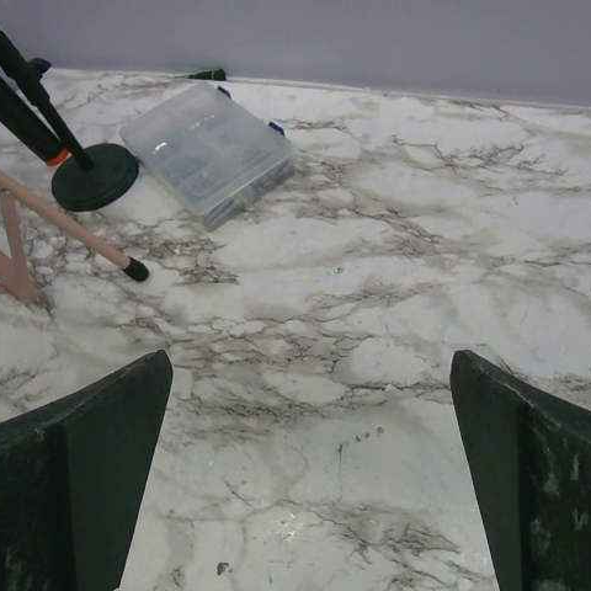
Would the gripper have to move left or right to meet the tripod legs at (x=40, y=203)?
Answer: Left
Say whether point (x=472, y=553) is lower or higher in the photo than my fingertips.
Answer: Lower
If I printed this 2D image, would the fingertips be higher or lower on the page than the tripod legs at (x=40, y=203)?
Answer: Lower
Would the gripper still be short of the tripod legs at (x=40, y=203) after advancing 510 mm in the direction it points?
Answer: No
